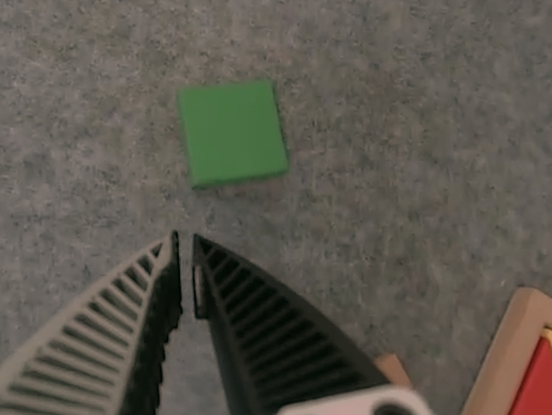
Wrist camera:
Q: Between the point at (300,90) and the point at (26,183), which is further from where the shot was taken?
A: That's the point at (300,90).
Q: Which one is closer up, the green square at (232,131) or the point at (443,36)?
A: The green square at (232,131) is nearer.
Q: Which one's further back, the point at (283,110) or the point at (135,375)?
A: It's the point at (283,110).
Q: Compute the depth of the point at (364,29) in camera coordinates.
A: Roughly 0.192 metres from the viewpoint.
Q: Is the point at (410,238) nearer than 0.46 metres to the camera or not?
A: yes
